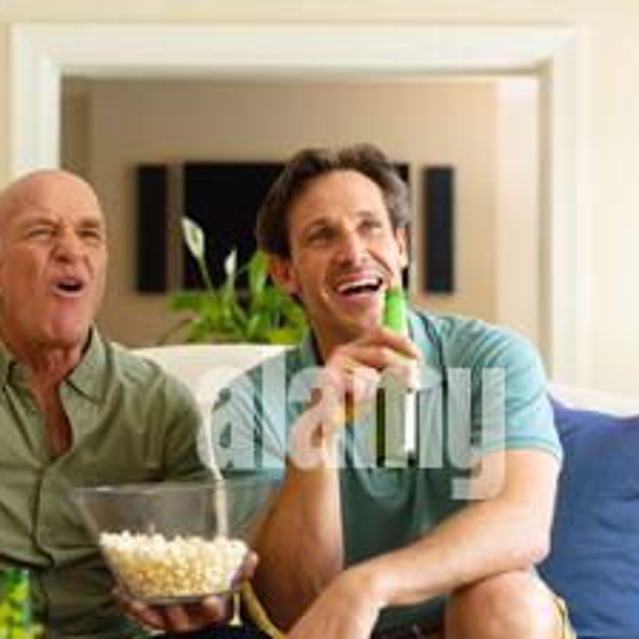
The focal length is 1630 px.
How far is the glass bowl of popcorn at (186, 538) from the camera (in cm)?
164.7
